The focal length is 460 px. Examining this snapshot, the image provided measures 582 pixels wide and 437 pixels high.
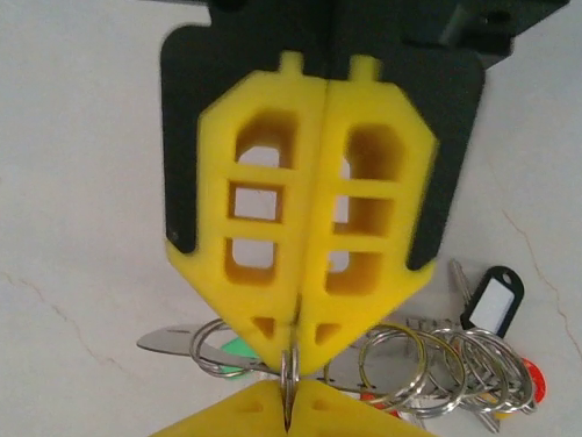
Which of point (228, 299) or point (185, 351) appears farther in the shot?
point (185, 351)

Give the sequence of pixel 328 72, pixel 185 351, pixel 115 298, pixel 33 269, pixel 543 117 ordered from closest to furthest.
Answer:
pixel 328 72 → pixel 543 117 → pixel 185 351 → pixel 115 298 → pixel 33 269

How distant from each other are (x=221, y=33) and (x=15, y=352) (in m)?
0.359

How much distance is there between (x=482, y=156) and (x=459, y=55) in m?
0.198

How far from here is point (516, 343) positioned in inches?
9.00

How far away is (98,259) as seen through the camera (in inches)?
12.97

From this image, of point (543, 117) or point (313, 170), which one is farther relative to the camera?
point (543, 117)

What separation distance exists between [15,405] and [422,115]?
0.375m

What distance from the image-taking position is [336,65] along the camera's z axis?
0.071 metres

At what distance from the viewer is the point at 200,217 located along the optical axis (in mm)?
79

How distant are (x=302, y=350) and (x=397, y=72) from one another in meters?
0.054

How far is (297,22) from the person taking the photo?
0.071 m

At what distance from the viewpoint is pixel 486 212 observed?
246 mm

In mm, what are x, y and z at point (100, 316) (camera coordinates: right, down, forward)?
(-135, 70, 319)

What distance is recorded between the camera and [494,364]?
0.213m

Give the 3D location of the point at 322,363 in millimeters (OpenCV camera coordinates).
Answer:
(6, 30, 92)

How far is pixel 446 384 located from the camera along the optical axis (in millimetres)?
221

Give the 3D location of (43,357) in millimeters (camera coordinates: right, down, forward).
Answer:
(-183, 103, 329)

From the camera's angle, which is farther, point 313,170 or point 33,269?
point 33,269

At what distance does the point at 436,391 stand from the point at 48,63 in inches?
15.40

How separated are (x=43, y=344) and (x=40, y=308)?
0.027m

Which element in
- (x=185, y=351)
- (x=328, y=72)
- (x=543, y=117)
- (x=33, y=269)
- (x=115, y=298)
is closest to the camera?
(x=328, y=72)

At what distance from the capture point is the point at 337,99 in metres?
0.072
